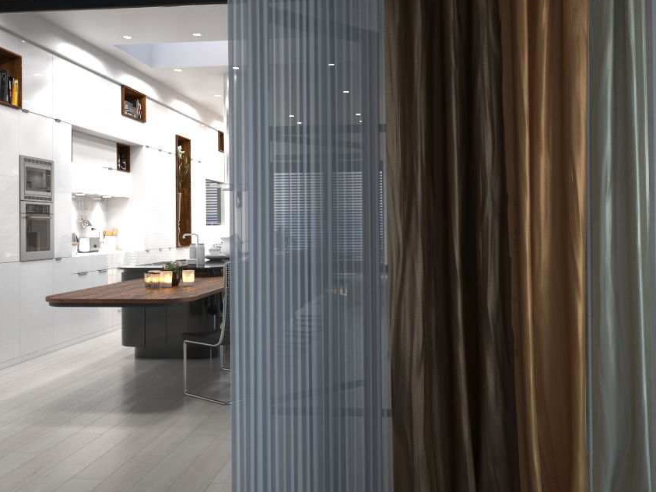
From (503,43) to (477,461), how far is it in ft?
4.29

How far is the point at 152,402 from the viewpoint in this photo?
16.5ft

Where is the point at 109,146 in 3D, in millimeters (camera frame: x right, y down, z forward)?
(-2811, -1278, 8902)

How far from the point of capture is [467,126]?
2.16 meters

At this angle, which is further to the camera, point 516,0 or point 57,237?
point 57,237

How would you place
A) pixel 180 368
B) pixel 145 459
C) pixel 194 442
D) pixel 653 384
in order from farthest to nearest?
pixel 180 368
pixel 194 442
pixel 145 459
pixel 653 384

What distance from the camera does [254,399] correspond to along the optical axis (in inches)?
91.0

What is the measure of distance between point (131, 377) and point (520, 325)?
4.47 meters

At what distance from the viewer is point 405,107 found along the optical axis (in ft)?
6.90

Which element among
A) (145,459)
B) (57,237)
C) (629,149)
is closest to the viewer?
(629,149)

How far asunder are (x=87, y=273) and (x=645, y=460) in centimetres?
691

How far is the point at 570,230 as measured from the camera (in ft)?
6.81

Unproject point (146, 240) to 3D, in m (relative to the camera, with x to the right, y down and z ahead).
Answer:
(-2.50, -0.08, 9.59)

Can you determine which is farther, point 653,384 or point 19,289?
point 19,289

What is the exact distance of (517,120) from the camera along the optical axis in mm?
2094

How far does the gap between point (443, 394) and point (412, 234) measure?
0.50 meters

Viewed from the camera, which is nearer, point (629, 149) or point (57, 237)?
point (629, 149)

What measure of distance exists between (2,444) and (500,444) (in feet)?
10.4

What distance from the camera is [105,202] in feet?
31.2

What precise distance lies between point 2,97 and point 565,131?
566cm

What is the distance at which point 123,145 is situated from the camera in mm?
9380

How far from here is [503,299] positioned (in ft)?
7.05

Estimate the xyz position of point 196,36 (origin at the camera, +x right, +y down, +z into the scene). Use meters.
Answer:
(-1.44, -2.29, 7.52)
